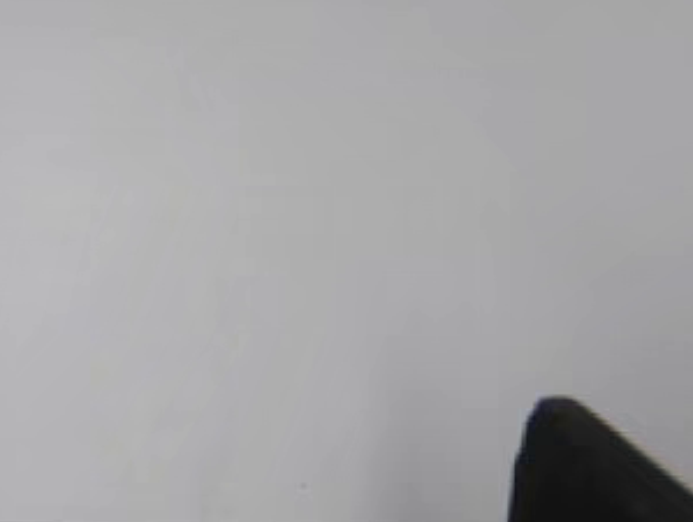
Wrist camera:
> Looking at this photo, what's the depth of pixel (659,151), in cm?
around 33.1 centimeters
> Looking at this photo, what's the depth of pixel (24,462), in cm?
around 30.3 centimeters
> Looking at this photo, what's the depth of pixel (670,439), in cm?
around 31.1 centimeters
> Looking at this photo, what's the depth of pixel (499,189), in cm?
around 32.7 centimeters
> Looking at this photo, what's the depth of pixel (128,24), in cm?
around 33.6 centimeters
